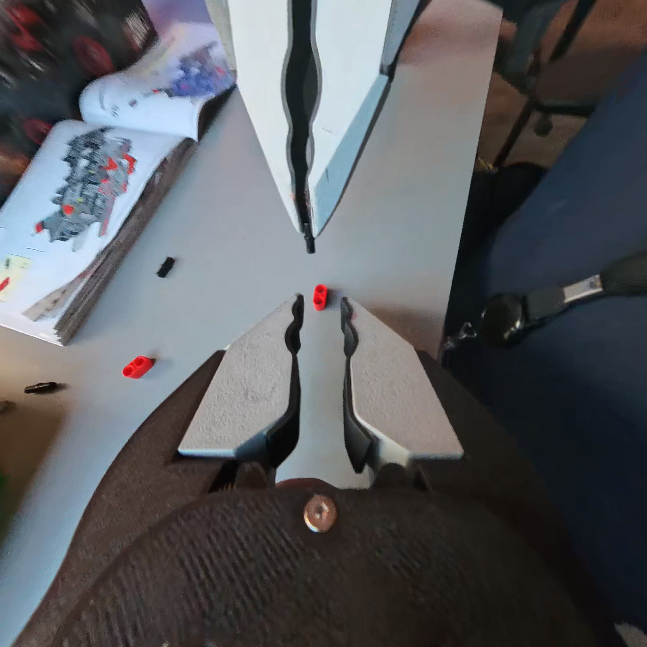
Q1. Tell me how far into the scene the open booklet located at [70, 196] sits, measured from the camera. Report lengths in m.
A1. It's about 0.215 m away.

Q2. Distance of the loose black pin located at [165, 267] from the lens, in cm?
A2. The camera is 19.4 cm from the loose black pin located at [165, 267].

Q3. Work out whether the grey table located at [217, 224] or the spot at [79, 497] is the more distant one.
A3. Looks like the grey table located at [217, 224].

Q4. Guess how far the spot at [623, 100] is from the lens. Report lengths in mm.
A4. I'd say 132 mm.

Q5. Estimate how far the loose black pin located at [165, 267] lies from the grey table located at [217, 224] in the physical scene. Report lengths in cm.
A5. Roughly 5.0 cm in a straight line.

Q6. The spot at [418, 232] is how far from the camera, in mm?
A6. Somewhere near 191 mm.

